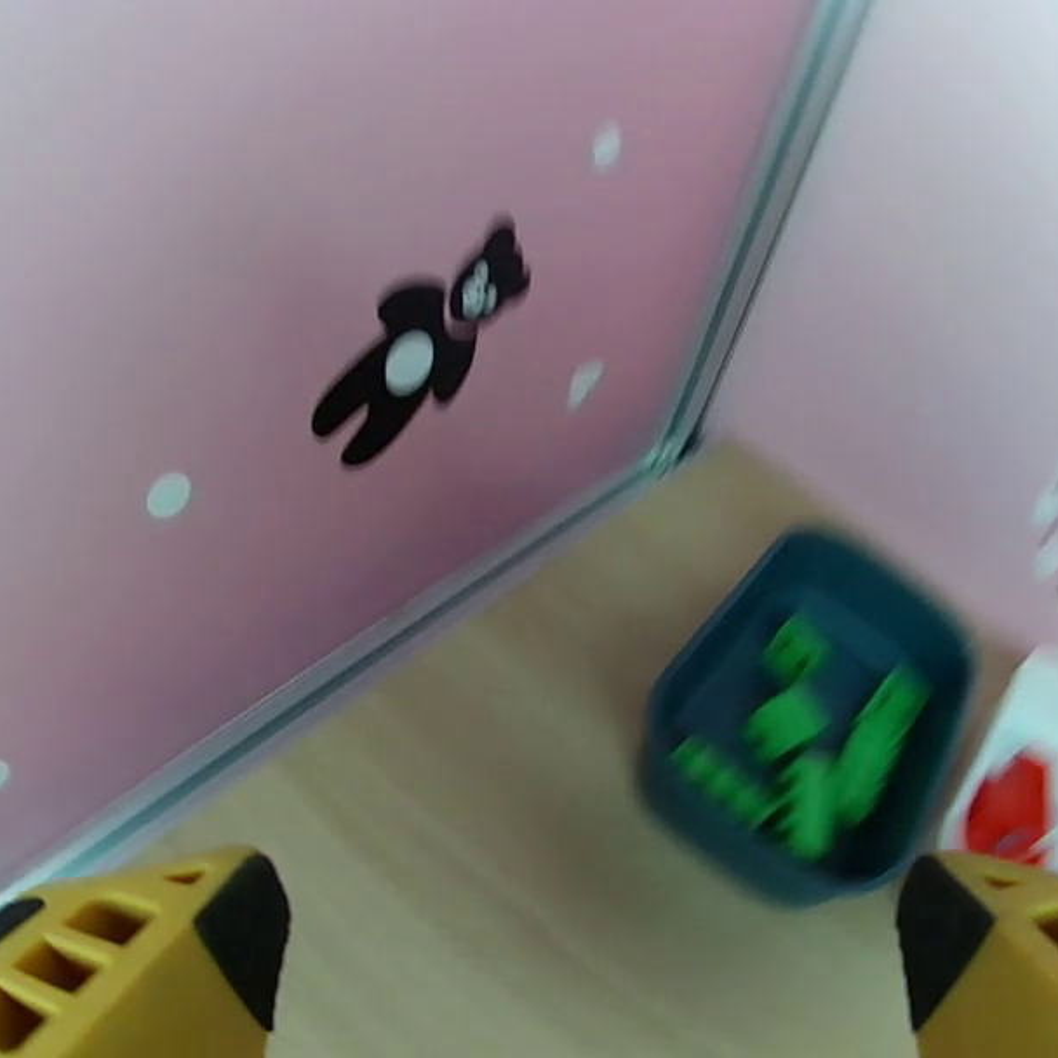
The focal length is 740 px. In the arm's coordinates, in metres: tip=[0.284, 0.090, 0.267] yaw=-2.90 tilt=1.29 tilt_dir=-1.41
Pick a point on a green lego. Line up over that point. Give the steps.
Green lego: at (796, 651)
Spot straight below the gripper: (438, 1047)
Offset right in the image ≈ 0.200 m
Offset up in the image ≈ 0.246 m
Image right, in the arm's axes = (cos(yaw), sin(yaw)) = (cos(-2.90), sin(-2.90)) = (-0.971, -0.239)
Image up, in the arm's axes = (-sin(yaw), cos(yaw)) = (0.239, -0.971)
Move = offset right * image right + offset up * image up = 0.200 * (-0.971, -0.239) + 0.246 * (0.239, -0.971) = (-0.135, -0.287) m
Goal = tip + move = (0.284, 0.090) + (-0.135, -0.287) = (0.149, -0.197) m
Distance to move = sqrt((-0.135)^2 + (-0.287)^2) = 0.317 m
Lined up before the move (within 0.02 m)? 0.317 >= 0.02, so no
